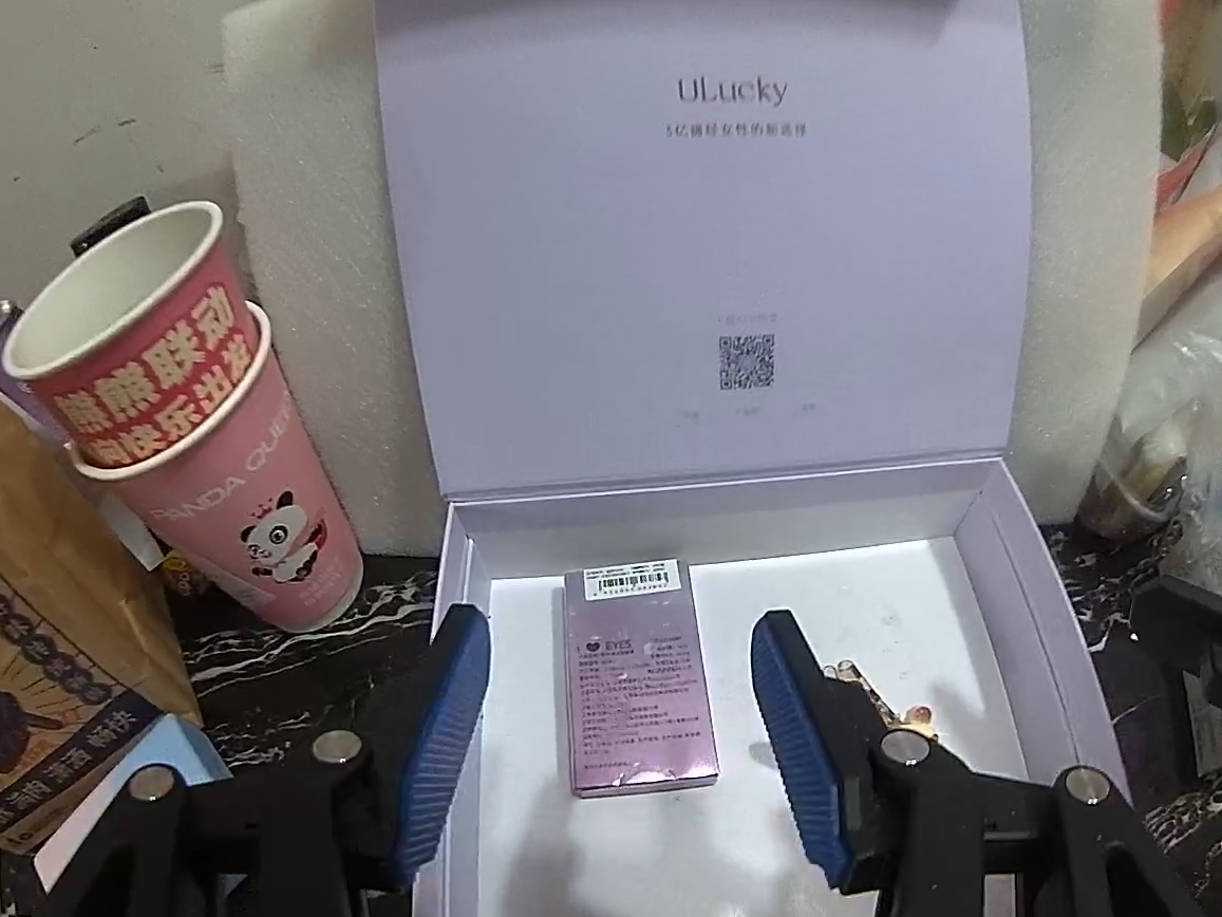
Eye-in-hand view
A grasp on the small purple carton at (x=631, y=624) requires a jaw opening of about 0.051 m.
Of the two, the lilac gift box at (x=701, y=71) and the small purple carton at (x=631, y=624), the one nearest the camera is the lilac gift box.
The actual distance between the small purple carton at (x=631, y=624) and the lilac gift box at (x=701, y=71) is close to 0.199 m.
